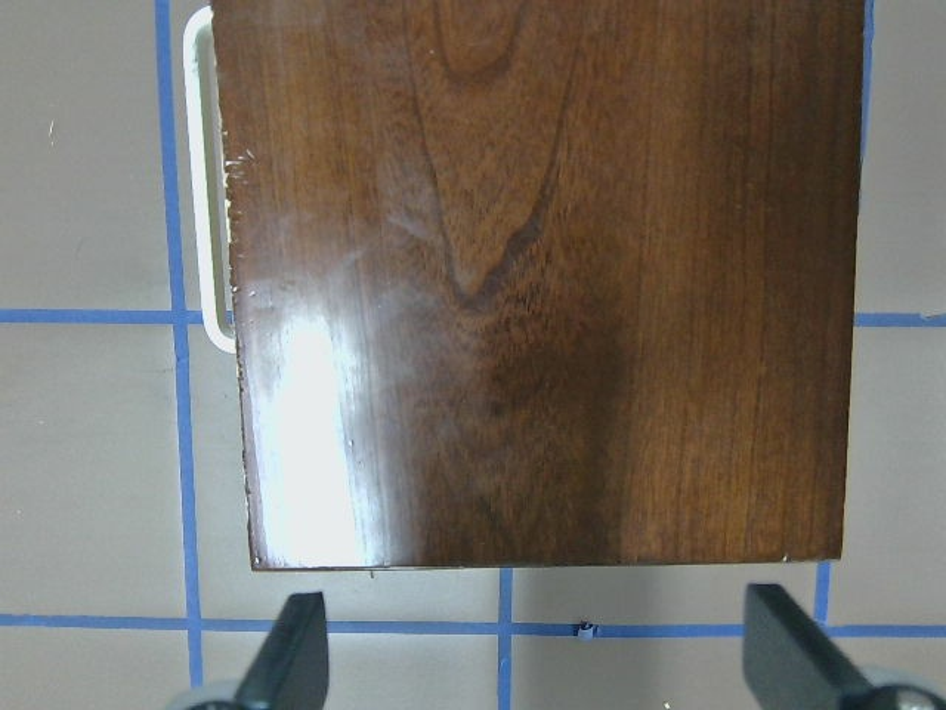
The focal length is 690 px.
fingertip plane to the handle: 183 mm
the handle left-right relation to gripper: left
up-down alignment to the handle, tool frame: up 189 mm
